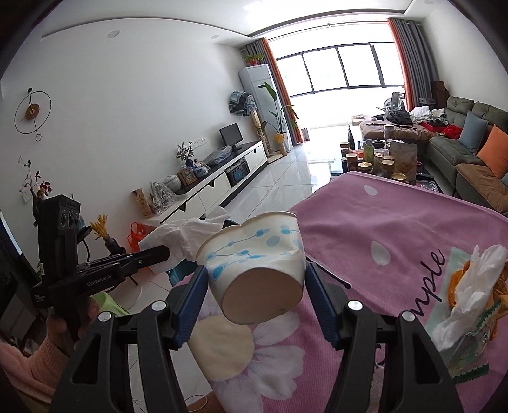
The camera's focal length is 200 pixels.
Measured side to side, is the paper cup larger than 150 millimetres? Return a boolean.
false
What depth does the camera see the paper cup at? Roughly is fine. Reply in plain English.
The range from the camera to the paper cup is 105 millimetres.
